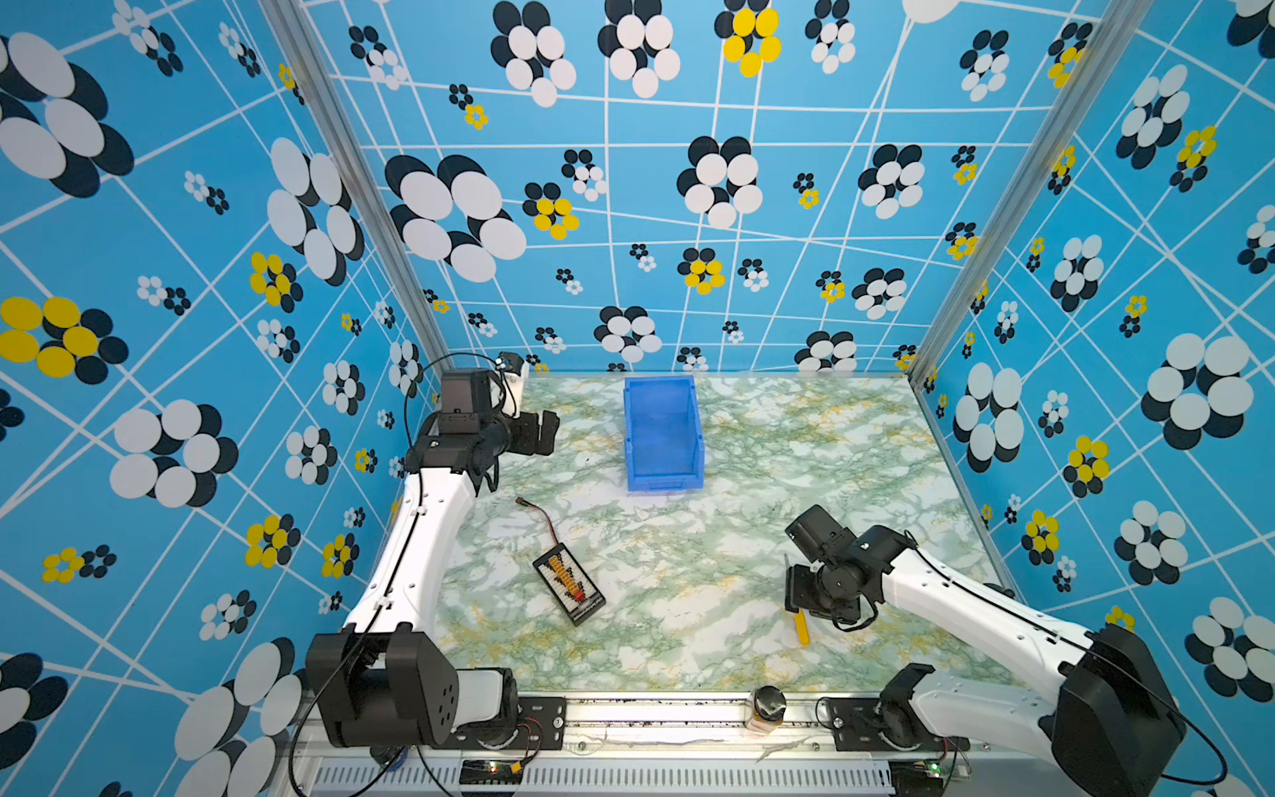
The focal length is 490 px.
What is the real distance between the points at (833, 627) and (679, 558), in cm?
29.1
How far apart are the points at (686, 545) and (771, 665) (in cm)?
25.0
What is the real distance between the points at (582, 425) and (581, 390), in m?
0.110
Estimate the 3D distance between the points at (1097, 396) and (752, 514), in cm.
58.6
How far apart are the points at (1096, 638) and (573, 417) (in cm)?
94.3
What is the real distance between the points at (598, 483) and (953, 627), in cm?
67.8
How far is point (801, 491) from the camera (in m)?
1.016
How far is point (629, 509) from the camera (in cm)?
99.2
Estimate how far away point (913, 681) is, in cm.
65.4
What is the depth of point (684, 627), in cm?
84.6
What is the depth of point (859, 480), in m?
1.031
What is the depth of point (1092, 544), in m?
0.759
